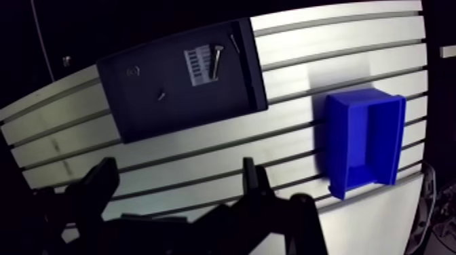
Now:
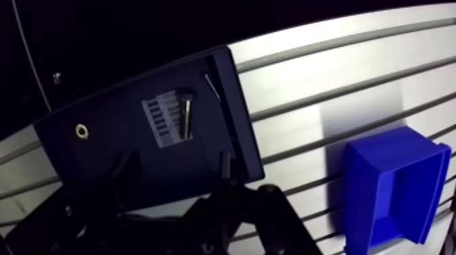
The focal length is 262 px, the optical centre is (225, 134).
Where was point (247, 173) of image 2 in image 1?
[255, 106]
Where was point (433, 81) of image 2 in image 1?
[395, 56]
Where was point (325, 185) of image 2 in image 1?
[311, 128]
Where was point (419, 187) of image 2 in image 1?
[386, 134]
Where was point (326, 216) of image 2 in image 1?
[313, 157]
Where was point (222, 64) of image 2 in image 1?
[244, 28]
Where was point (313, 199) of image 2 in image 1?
[302, 138]
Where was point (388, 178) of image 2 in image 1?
[362, 130]
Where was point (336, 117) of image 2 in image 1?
[319, 74]
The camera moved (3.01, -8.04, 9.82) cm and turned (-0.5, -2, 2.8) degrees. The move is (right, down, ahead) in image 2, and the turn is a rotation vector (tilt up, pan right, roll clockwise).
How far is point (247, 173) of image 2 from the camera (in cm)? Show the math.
Same point in image 1: (255, 106)
Lens distortion: small
Without the rotation = (255, 106) rotated by (0.5, 2, -2.8) degrees = (263, 102)
Disparity in y = 102 − 173 = -71 px
Pixels from centre = 102 − 134 = -32 px
Depth = (focal length × move down − pixels from centre × move ahead) ÷ disparity = (262 × (-8.04) − (-32) × 9.82) ÷ (-71) = (-2106.48 − (-314.24)) ÷ (-71) = -1792.24 ÷ (-71) = 25.2 cm
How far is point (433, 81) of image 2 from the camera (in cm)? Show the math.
Same point in image 1: (395, 56)
Lens distortion: too large to triangulate
Depth ≈ 24.0 cm
